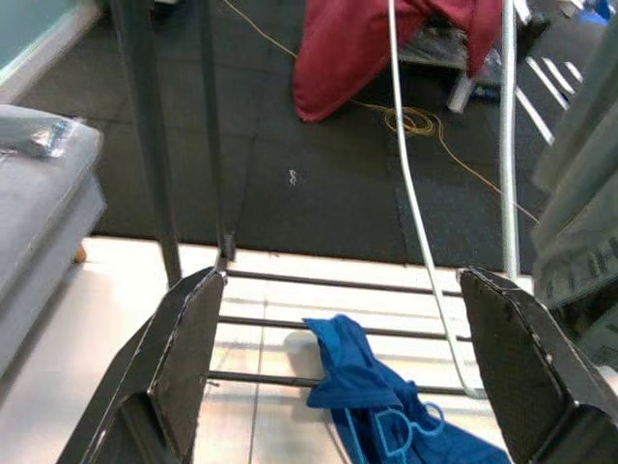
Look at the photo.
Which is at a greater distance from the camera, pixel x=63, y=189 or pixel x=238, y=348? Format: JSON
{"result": "pixel x=238, y=348"}
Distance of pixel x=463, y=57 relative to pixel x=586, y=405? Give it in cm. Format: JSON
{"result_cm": 163}
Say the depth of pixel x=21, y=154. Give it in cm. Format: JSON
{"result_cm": 64}
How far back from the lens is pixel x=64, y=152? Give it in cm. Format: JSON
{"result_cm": 66}
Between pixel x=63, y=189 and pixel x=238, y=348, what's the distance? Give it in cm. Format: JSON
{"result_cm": 46}
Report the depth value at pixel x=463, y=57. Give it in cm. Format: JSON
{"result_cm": 145}
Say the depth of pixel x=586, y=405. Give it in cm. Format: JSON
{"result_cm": 7}
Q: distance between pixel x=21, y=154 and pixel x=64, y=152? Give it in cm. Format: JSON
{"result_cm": 6}
